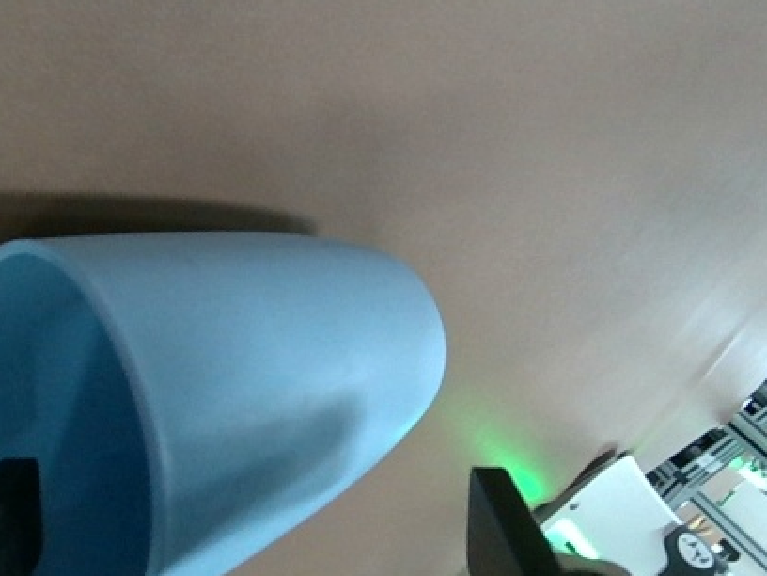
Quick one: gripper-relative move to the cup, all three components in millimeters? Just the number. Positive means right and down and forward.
(0, -35, -32)
